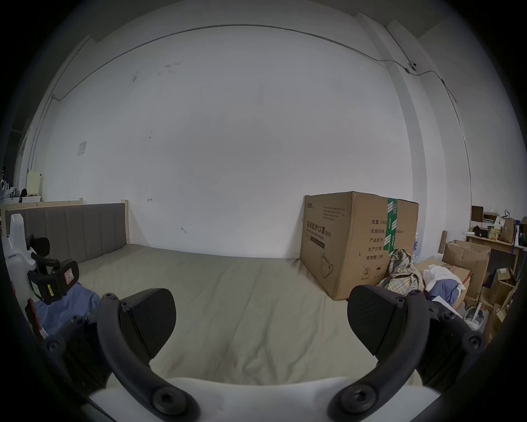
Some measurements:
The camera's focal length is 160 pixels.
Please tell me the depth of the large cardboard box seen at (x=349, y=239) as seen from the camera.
approximately 22.8in
